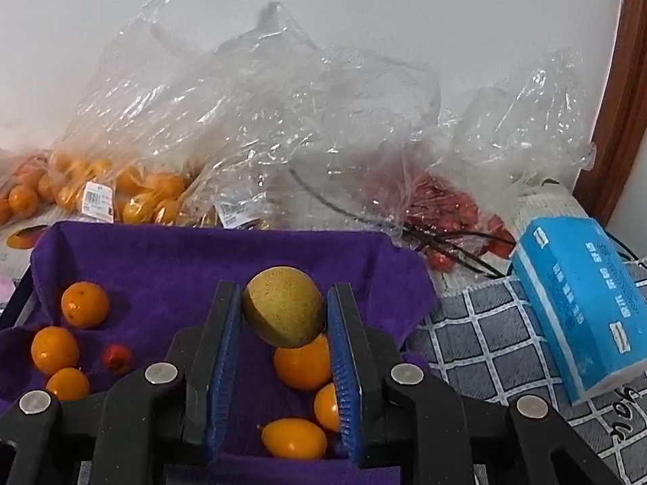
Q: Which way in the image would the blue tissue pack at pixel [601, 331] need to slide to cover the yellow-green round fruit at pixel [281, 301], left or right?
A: left
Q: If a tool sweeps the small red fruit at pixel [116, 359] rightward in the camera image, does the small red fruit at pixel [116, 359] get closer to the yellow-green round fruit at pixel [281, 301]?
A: yes
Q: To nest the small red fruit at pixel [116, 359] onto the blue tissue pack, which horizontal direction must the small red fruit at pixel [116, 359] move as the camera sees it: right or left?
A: right
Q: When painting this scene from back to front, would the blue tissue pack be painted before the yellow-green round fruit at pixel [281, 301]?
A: yes
